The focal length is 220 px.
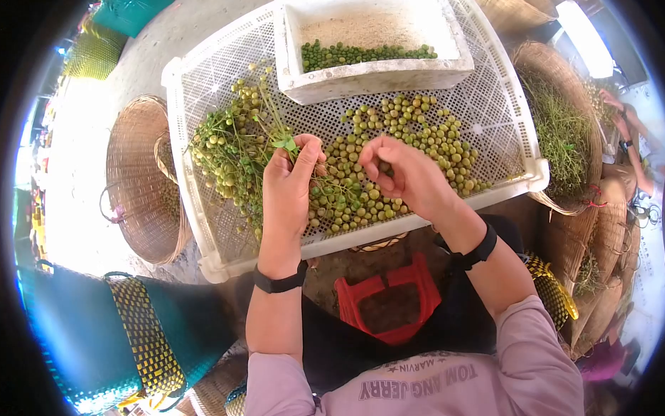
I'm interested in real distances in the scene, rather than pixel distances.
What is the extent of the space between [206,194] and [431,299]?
71.6 cm

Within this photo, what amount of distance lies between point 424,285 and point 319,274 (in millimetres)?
451

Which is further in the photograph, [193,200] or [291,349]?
[193,200]

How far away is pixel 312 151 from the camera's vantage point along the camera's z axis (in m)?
0.24

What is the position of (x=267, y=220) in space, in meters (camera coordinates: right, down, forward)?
(-0.076, 0.014, 0.248)

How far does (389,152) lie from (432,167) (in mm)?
51

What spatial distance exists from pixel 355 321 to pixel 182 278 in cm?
114.6

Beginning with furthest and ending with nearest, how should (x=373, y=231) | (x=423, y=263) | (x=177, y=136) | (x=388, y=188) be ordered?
(x=423, y=263), (x=177, y=136), (x=373, y=231), (x=388, y=188)

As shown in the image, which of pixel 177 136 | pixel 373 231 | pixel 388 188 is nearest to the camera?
pixel 388 188

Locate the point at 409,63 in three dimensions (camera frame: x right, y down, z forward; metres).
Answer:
(0.111, -0.219, 0.262)

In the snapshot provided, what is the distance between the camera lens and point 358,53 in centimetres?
35.3

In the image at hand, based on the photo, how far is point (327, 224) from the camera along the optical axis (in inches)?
16.60

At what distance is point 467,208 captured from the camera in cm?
23.0

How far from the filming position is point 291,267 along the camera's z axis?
0.27 m

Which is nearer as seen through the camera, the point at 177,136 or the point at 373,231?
the point at 373,231

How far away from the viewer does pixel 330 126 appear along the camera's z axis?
1.339ft

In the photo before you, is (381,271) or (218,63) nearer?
(218,63)

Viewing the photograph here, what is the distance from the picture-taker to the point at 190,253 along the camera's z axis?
1081 mm

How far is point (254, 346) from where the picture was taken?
280 millimetres

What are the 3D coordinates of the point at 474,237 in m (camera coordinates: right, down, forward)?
(0.177, 0.035, 0.230)

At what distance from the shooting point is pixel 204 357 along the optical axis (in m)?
0.72

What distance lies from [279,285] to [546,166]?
546mm

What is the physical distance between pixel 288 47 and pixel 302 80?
8.0cm
